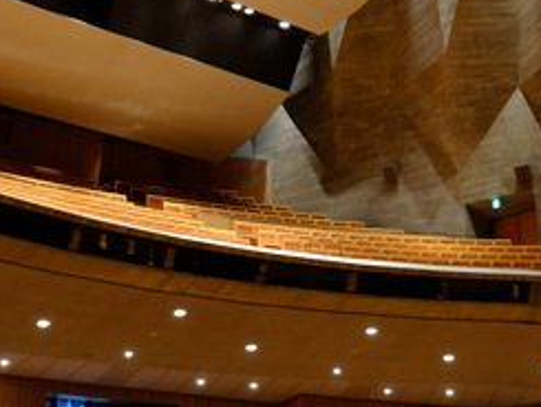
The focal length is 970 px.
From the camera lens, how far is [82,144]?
59.9 ft

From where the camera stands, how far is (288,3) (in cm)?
1611

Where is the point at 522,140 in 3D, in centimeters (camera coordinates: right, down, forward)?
(481, -120, 1833)

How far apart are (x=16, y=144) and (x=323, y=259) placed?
6990mm

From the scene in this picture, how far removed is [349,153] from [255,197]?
7.45ft

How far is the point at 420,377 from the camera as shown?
1617cm

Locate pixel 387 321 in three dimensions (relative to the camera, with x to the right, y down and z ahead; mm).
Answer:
(1717, 1733, 14017)

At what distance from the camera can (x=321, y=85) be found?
2104 cm

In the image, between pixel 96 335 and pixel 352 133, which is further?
pixel 352 133

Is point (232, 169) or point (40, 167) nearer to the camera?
point (40, 167)

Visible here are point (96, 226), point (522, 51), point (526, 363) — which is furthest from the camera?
point (522, 51)

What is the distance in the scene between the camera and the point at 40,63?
53.4 feet

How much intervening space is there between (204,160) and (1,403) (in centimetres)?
690

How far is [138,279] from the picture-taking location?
40.6 feet

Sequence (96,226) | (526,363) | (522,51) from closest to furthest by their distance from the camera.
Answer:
(96,226) → (526,363) → (522,51)

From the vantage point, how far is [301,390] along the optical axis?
17.3m

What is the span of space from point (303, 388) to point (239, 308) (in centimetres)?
413

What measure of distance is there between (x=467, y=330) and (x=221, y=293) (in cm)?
394

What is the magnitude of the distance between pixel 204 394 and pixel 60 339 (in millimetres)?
4031

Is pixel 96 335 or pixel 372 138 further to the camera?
pixel 372 138

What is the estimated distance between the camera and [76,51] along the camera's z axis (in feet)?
52.8

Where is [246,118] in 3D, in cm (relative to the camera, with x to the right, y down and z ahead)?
(-44, -158, 1838)

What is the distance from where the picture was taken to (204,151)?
19792 mm
